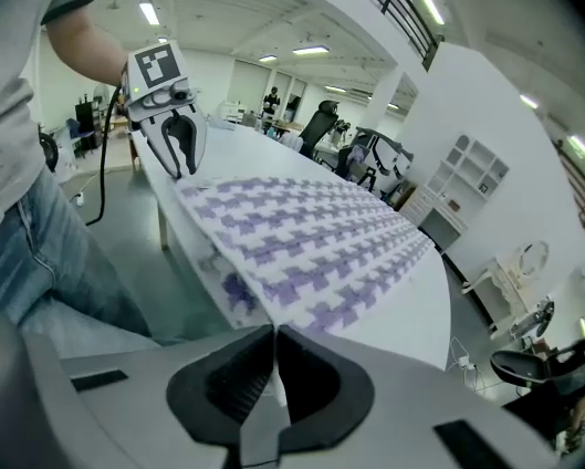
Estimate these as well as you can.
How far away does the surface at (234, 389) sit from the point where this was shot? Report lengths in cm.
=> Its depth is about 5.8 cm.
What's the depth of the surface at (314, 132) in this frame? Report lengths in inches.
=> Depth: 91.0 in.
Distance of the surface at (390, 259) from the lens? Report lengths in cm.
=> Approximately 28.4 cm.
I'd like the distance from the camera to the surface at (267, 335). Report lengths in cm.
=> Depth: 8.9 cm.
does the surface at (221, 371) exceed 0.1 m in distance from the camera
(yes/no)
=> no
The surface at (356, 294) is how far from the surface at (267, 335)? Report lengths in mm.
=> Around 139 mm.
